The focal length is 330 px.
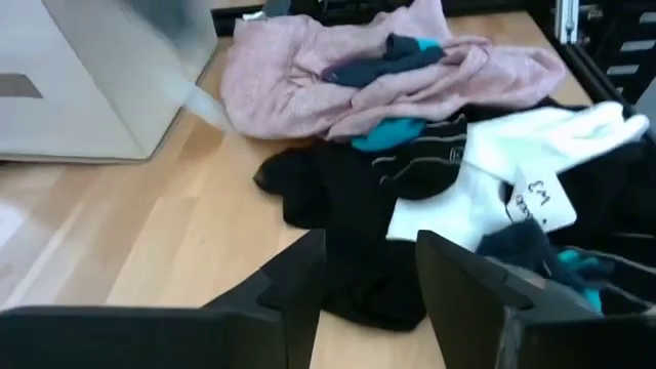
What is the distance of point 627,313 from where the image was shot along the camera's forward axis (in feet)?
0.657

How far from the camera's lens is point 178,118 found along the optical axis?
0.445 m

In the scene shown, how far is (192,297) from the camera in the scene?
273 millimetres

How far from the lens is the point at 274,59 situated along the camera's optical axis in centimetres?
42.6

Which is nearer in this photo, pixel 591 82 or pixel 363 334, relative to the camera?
pixel 363 334

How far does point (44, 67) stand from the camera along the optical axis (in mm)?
300

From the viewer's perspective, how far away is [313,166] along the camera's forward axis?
0.320 meters

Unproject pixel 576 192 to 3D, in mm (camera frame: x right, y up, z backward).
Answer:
(160, -2, -214)

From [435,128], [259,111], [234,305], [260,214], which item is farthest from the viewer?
[259,111]

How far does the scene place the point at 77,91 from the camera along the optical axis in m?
0.318

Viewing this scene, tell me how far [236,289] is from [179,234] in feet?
0.924

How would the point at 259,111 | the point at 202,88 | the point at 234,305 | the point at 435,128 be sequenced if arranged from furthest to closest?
the point at 202,88 → the point at 259,111 → the point at 435,128 → the point at 234,305

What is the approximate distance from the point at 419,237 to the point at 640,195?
20.0cm

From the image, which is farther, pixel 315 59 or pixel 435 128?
pixel 315 59

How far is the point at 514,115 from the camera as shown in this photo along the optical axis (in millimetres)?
245

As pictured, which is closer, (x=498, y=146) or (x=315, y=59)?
(x=498, y=146)

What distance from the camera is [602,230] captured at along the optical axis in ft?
0.723

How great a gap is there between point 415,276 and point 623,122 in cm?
17.4

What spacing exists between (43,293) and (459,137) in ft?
1.233

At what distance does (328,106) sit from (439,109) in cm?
11.2

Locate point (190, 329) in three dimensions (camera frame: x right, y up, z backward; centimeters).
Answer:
(-1.5, -1.5, -3.4)

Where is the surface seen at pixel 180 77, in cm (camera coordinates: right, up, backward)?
(-20.5, 15.2, -45.0)
